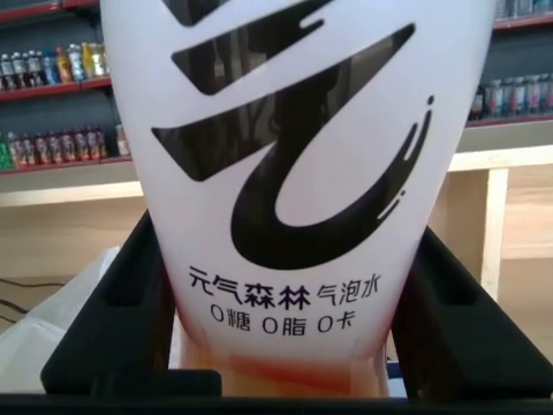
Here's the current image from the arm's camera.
<question>The spot at (520, 146) or the spot at (108, 115): which one is nearer the camera?</question>
<answer>the spot at (520, 146)</answer>
<question>The spot at (108, 115) and the spot at (478, 341): distance?</question>
<answer>~228.6 centimetres</answer>
<question>For this image, determine the depth of the spot at (37, 99).</question>
<answer>~202.3 centimetres</answer>
<question>Which of the spot at (368, 302) and the spot at (88, 218) is at the greater distance from the camera?</question>
<answer>the spot at (88, 218)</answer>
<question>Tell me if the spot at (478, 341) is nearer to the camera than 3.8 centimetres. (Y/N)</question>
<answer>N</answer>
<question>How far does the spot at (543, 88) lie from the point of view of this shot?</question>
<answer>~167.6 centimetres</answer>
